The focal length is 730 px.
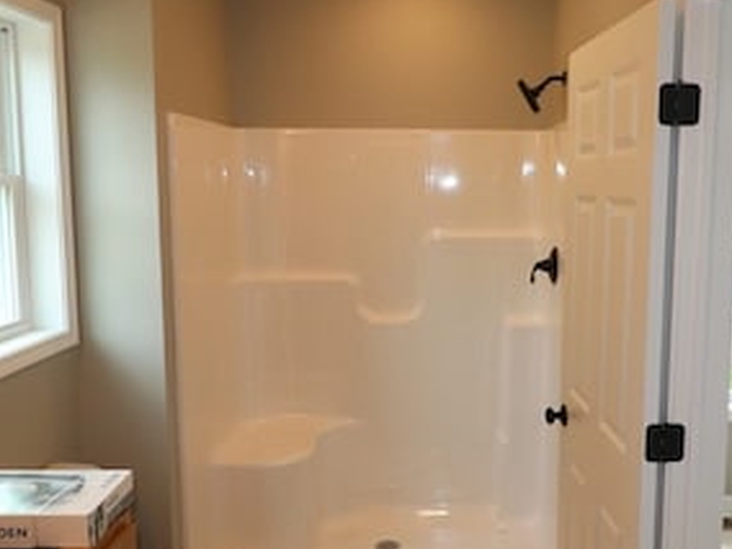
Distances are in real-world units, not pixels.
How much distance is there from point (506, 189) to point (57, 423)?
2.09 metres

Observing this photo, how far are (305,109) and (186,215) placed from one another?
93 centimetres

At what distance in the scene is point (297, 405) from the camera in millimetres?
3592

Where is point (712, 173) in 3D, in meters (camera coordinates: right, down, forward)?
(0.74, -0.21, 1.47)

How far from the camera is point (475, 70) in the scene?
334cm

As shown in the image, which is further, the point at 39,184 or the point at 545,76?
the point at 545,76

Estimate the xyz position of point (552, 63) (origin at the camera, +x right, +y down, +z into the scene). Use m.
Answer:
(0.87, -0.97, 3.26)

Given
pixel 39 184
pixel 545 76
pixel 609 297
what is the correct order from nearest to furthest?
pixel 609 297
pixel 39 184
pixel 545 76

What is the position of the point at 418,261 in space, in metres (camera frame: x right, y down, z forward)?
(0.27, -0.06, 3.49)

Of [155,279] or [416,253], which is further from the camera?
[416,253]

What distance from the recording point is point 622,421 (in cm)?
168

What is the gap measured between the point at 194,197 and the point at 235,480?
1184 mm

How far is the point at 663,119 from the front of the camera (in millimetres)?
1463

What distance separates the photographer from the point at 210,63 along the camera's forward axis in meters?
3.09

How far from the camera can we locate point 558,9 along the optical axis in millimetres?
3152

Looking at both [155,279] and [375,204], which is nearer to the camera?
[155,279]

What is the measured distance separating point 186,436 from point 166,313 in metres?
0.49

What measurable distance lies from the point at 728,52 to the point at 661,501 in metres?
0.98

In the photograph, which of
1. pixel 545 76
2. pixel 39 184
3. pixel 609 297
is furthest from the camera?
pixel 545 76

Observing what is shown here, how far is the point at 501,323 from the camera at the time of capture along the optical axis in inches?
135

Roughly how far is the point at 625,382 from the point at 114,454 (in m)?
1.77

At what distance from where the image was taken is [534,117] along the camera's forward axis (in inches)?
132

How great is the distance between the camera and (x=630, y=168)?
163 centimetres
